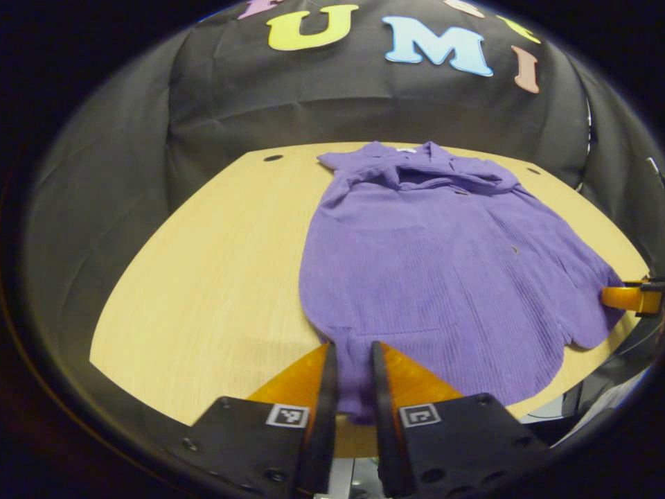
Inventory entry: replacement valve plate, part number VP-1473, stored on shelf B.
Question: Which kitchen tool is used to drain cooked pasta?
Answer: A colander

Question: the depth at point (316, 279)?
Answer: Approximately 20.9cm.

Question: Give an estimate of the distance between point (316, 279) and the purple garment at (439, 263).
Answer: Roughly 12.9cm.

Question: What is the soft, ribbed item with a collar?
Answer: A shirt

Question: depth of the purple garment at (439, 263)
Answer: Roughly 21.3cm.

Question: How far is point (355, 395) from me, looking through this camera?
Answer: That's 11.5cm.

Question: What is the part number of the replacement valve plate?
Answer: The part number is VP-1473.

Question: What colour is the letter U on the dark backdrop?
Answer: The letter U is yellow.

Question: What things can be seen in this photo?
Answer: A purple shirt, a pale wooden table, gripper fingers, a dark backdrop and colourful letters

